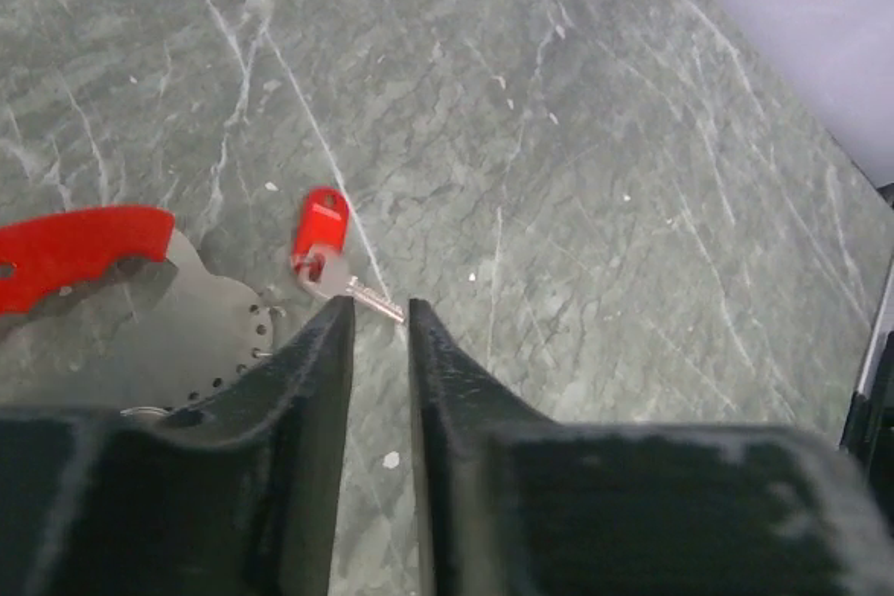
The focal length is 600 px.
Relative to my gripper, is the red-headed key at <322, 226> on the left or the right? left
What depth would a depth sensor at the camera report for the red-headed key at <322, 226> in meters? Round it. Leave out the unit. 0.27
